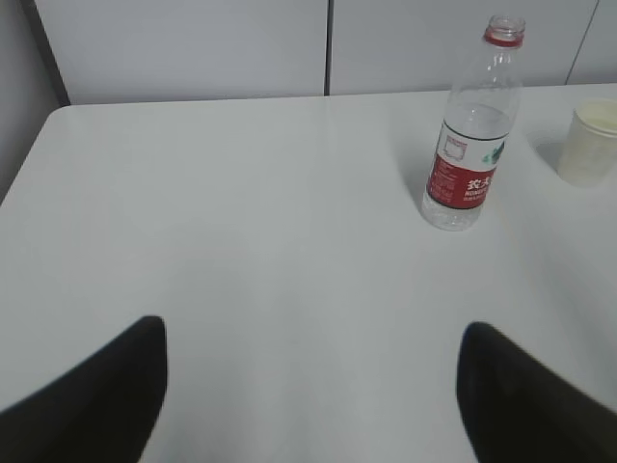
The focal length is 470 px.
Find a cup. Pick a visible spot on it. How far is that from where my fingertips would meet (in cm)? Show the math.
Where the fingertips would meet: pixel (319, 355), depth: about 12.0 cm
Cup: pixel (588, 158), depth: about 54.0 cm
Ahead = object depth - fingertip depth = 54.0 - 12.0 = 42.0 cm
Right of the fingertips: about 31.3 cm
Down from the fingertips: about -9.9 cm
Straight-line distance = sqrt(ahead^2 + right^2 + down^2) = sqrt(42.0^2 + 31.3^2 + (-9.9)^2) = 53.3 cm
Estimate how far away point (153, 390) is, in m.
0.11
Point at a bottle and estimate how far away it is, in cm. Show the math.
Pixel: (485, 95)
Edges: (446, 113), (508, 132)
Size in pixels = sqrt((508 - 446)^2 + (132 - 113)^2) = 65 px
True size: about 5.8 cm
Distance from the camera = focal length * true size / size in pixels = 470 * 5.8 / 65 = 41.9 cm
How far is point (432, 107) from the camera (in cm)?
70.6
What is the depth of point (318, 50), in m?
0.70
